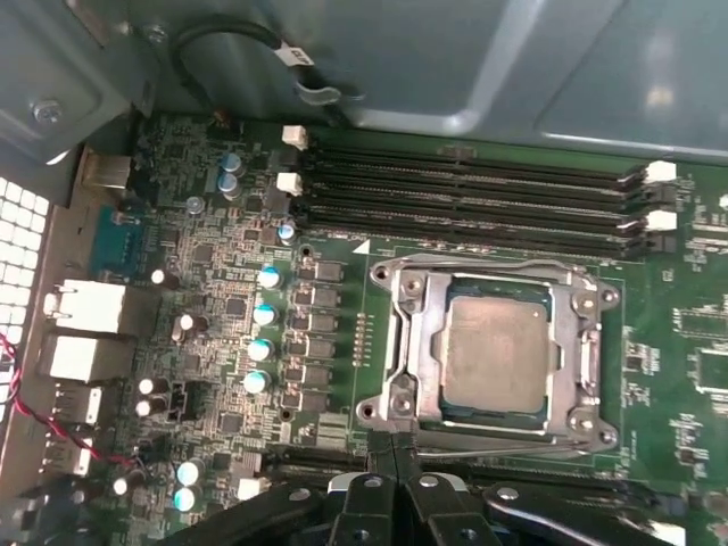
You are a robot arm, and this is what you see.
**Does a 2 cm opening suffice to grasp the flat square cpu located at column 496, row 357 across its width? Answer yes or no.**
No

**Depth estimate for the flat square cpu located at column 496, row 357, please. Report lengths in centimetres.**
Approx. 17.4 cm

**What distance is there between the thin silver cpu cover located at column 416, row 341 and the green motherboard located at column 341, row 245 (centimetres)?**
Approx. 5.0 cm

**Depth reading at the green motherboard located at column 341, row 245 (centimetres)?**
Approx. 18.9 cm

